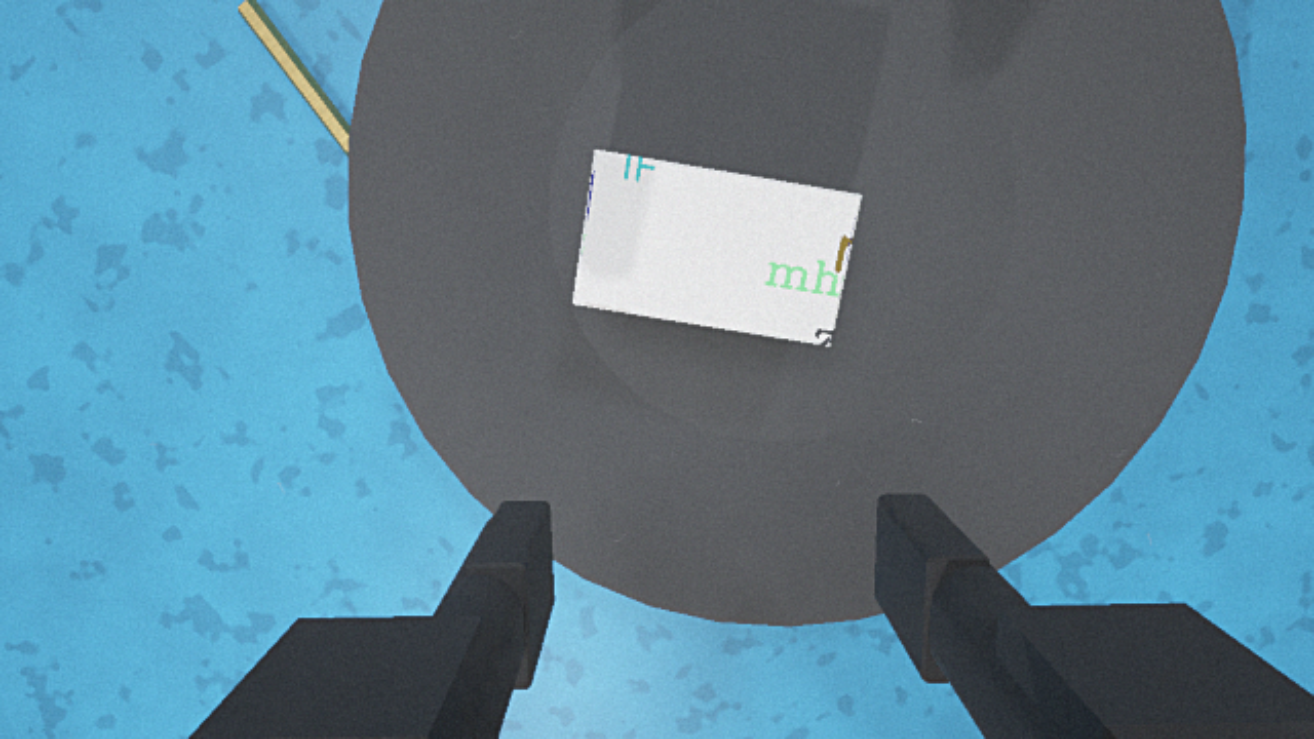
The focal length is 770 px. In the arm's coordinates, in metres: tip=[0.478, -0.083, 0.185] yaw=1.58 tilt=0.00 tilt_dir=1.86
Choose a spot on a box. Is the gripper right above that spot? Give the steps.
Box: at (715, 247)
Where the gripper would land: (690, 421)
Offset right in the image ~ 0.004 m
Offset up in the image ~ 0.052 m
Image right, in the arm's axes = (cos(yaw), sin(yaw)) = (cos(1.58), sin(1.58)) = (-0.009, 1.000)
Image up, in the arm's axes = (-sin(yaw), cos(yaw)) = (-1.000, -0.009)
Move = offset right * image right + offset up * image up = 0.004 * (-0.009, 1.000) + 0.052 * (-1.000, -0.009) = (-0.052, 0.004) m
New position = tip + move = (0.478, -0.083) + (-0.052, 0.004) = (0.426, -0.079) m
Length of the move = sqrt((-0.052)**2 + 0.004**2) = 0.052 m
Lined up (within 0.02 m)? 0.052 >= 0.02, so no
